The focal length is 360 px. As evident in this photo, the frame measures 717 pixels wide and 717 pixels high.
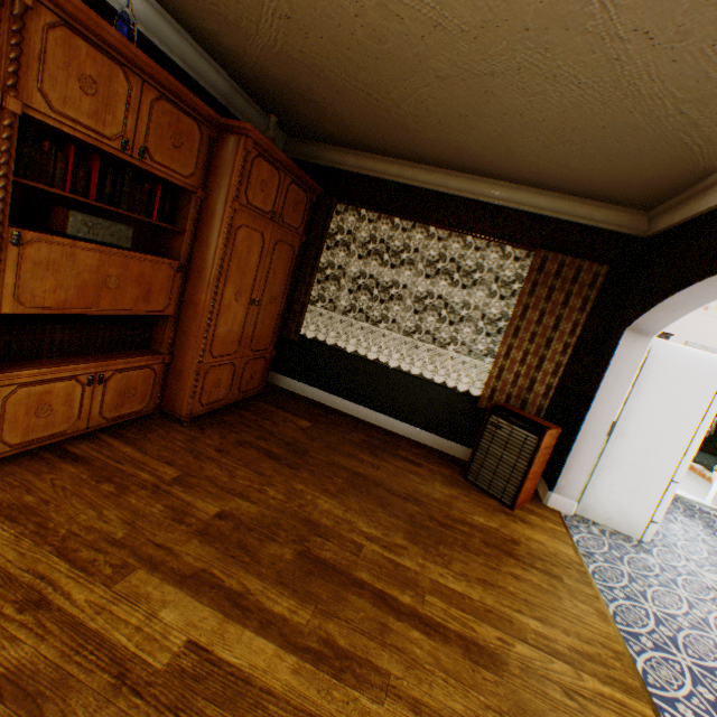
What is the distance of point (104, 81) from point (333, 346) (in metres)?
3.43

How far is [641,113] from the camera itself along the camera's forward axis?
227 centimetres

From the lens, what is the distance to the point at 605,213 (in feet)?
12.3

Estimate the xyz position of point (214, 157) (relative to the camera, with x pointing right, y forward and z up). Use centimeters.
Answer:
(-117, 291, 163)

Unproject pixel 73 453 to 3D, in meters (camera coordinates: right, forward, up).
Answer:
(-1.99, 2.50, -0.66)

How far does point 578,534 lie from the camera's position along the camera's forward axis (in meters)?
3.51

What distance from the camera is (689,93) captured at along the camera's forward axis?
200cm

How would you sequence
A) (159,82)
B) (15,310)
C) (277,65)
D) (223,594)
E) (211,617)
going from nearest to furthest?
(211,617), (223,594), (15,310), (159,82), (277,65)

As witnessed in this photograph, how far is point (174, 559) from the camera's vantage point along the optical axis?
1.93m

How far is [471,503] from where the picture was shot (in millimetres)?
3477

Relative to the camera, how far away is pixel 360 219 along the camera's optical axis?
459 cm

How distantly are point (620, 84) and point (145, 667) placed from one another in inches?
147

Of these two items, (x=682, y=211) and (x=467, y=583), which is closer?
(x=467, y=583)

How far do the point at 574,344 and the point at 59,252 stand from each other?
463 centimetres

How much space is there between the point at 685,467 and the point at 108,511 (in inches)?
198

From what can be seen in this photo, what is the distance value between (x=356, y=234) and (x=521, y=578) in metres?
4.03

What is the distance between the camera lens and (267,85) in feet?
11.2

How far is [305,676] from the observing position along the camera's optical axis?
1.56m

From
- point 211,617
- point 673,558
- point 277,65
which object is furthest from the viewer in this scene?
point 673,558

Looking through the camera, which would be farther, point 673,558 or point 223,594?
point 673,558

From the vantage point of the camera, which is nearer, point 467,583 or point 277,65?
point 467,583

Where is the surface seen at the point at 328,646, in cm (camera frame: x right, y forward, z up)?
(-14, 172, -138)

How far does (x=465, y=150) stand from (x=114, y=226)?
3100 millimetres
